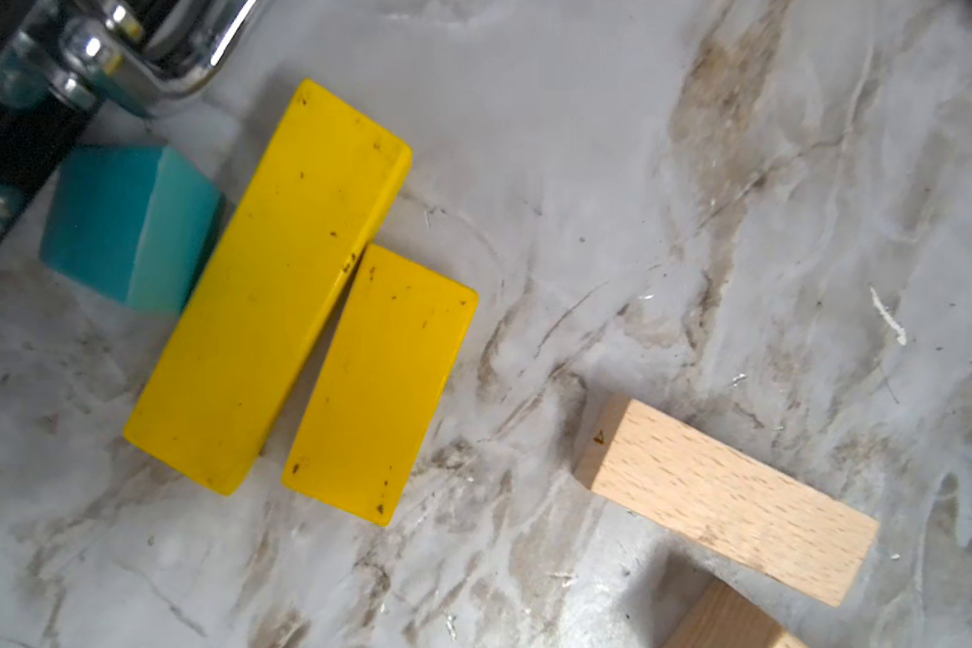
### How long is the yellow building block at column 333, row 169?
I'd put the yellow building block at column 333, row 169 at 89mm.

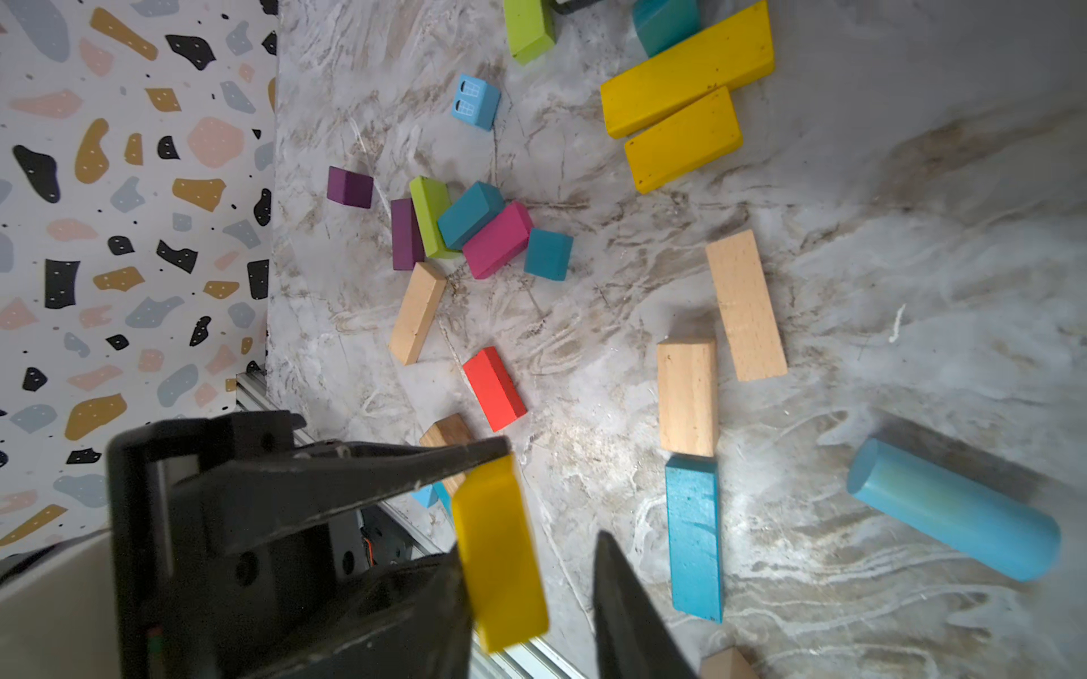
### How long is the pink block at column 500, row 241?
I'd put the pink block at column 500, row 241 at 63mm.

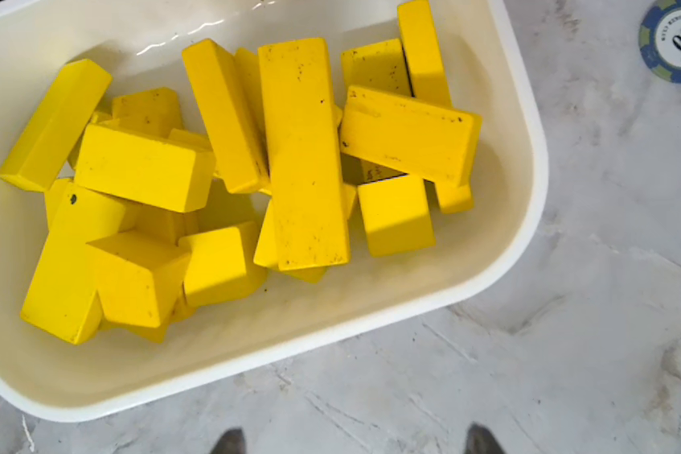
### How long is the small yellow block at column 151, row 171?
I'd put the small yellow block at column 151, row 171 at 55mm.

